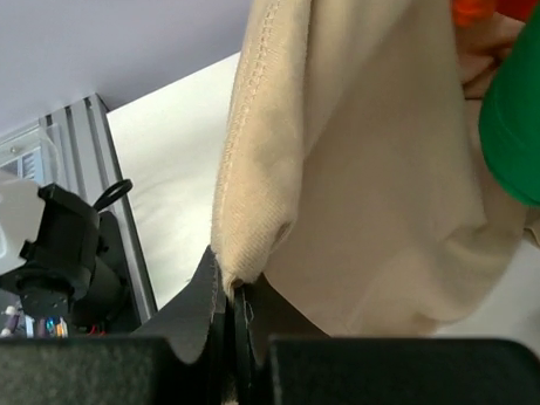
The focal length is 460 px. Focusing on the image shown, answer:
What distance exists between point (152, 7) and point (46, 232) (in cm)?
35.9

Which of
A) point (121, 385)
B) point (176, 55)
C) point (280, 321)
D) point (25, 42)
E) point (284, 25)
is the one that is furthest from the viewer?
point (176, 55)

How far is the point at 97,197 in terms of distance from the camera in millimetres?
518

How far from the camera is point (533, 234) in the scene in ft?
1.287

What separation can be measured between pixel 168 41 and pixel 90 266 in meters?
0.367

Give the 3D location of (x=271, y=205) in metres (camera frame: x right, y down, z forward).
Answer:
(0.000, 0.001, 0.105)

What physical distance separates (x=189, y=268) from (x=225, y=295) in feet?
1.166

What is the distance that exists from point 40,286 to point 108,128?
0.309 meters

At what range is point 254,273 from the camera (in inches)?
4.23

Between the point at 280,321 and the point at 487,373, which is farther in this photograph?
the point at 280,321

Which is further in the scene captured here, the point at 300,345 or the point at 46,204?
the point at 46,204

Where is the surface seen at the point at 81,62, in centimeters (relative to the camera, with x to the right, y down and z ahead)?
(-24.7, -18.3, 57.9)

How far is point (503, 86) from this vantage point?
0.225 meters

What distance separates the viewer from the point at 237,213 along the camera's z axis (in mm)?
104

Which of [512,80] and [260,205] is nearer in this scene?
[260,205]

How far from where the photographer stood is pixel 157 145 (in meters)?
0.546

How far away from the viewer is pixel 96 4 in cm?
53.0

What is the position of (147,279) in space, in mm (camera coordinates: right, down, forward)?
(-122, 76, 449)

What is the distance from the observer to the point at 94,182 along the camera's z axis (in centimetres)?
53.3

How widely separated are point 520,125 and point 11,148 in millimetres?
600

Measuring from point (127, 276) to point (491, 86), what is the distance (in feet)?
1.161

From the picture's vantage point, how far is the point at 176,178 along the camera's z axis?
51.3 centimetres

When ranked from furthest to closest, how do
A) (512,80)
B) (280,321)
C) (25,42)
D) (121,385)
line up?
(25,42), (512,80), (280,321), (121,385)
